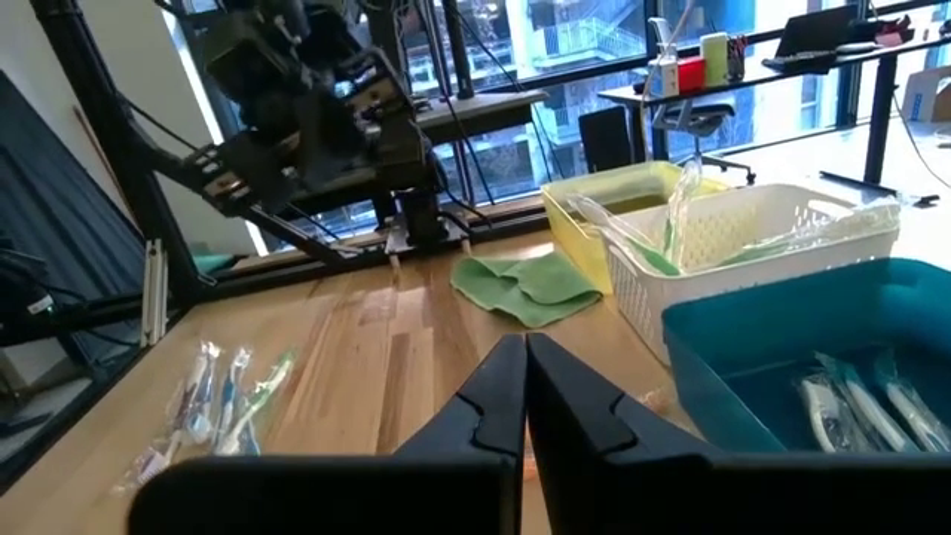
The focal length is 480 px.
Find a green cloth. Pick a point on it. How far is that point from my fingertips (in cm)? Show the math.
Where the fingertips would meet: at (532, 349), depth ≈ 10.9 cm
Green cloth: at (537, 289), depth ≈ 52.7 cm
Forward = object depth − fingertip depth = 52.7 − 10.9 = 41.8 cm
Right of the fingertips ≈ 4.6 cm
Down from the fingertips ≈ 0.6 cm
Straight-line distance = √(forward² + right² + down²) = √(41.8² + 4.6² + 0.6²) = 42.1 cm
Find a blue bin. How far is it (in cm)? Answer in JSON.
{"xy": [745, 336], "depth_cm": 34.5}
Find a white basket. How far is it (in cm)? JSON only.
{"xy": [740, 216], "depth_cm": 46.9}
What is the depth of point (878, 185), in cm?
273.4
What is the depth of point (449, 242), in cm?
70.4
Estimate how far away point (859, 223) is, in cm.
33.7
